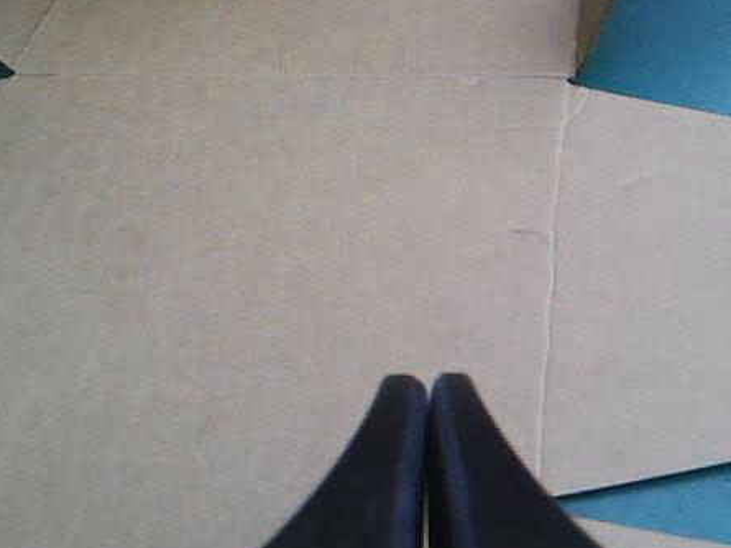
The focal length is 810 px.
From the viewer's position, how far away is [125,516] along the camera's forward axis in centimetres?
27.7

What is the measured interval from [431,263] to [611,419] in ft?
0.29

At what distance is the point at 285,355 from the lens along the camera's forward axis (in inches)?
11.76

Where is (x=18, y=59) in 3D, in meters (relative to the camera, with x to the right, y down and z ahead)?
(-0.175, -0.109, 0.419)

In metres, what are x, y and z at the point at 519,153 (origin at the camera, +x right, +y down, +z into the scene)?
(0.064, -0.050, 0.329)

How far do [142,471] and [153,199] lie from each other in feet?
0.39

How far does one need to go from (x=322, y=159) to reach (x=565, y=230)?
0.11 meters

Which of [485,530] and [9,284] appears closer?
[485,530]

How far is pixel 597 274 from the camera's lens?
293mm

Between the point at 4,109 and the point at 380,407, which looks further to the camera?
the point at 4,109

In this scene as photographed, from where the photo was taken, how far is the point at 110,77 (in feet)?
1.31

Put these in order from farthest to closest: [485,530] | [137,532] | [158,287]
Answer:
[158,287] → [137,532] → [485,530]

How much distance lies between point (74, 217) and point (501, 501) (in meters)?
0.30

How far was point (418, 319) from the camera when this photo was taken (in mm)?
296

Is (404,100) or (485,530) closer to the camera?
(485,530)

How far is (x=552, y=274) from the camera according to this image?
296 mm

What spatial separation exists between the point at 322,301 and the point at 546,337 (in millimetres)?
84

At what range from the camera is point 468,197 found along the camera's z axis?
1.055 ft

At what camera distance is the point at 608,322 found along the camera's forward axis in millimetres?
282

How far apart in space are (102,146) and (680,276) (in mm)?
255

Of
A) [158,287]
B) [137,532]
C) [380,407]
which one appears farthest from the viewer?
[158,287]

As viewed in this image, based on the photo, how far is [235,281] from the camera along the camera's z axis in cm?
32.0

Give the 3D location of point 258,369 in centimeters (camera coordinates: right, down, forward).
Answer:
(-3.8, 3.4, 29.7)
